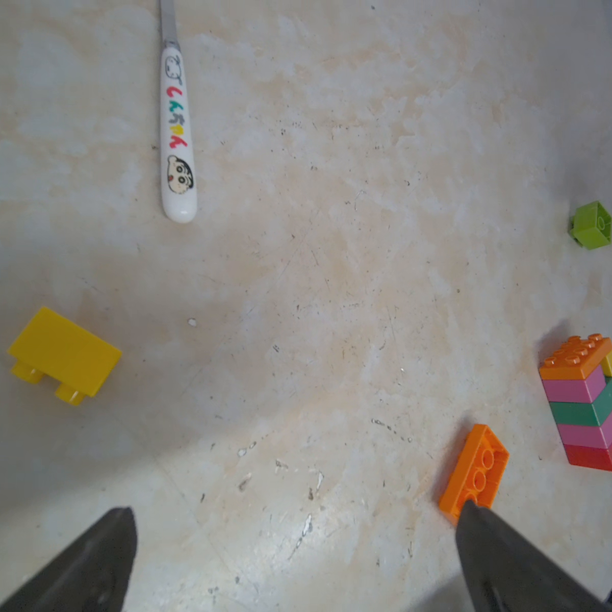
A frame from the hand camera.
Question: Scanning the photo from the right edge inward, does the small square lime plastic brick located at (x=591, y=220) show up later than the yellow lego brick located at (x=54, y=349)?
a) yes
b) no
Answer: b

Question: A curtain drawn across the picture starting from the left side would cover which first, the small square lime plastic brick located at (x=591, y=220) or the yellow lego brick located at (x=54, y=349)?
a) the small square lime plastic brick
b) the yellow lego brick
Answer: b

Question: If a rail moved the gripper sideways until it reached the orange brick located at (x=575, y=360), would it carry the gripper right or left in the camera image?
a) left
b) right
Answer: b

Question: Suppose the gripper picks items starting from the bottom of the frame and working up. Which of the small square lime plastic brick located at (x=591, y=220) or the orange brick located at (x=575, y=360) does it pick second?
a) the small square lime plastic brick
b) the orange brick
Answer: a

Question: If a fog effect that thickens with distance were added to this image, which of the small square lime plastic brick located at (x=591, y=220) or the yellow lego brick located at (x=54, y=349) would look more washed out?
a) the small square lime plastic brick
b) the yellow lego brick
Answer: a

